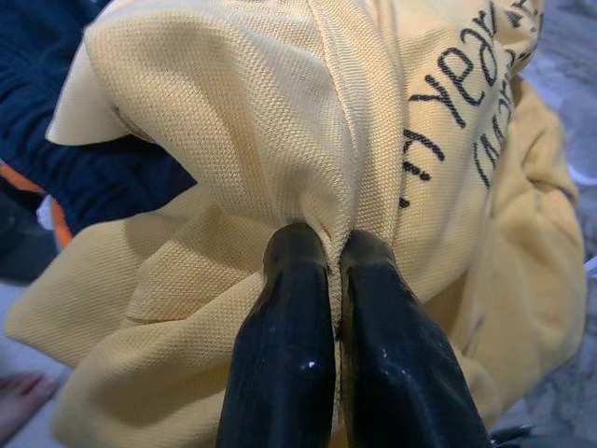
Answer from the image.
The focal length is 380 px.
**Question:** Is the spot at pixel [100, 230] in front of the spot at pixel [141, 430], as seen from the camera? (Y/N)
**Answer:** N

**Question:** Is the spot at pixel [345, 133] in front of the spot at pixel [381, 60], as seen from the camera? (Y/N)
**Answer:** Y

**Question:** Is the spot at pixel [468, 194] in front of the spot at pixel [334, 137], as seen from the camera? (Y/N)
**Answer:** N

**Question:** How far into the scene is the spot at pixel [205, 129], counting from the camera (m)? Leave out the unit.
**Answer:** 0.089

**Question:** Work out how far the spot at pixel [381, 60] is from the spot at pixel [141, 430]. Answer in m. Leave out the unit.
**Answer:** 0.133

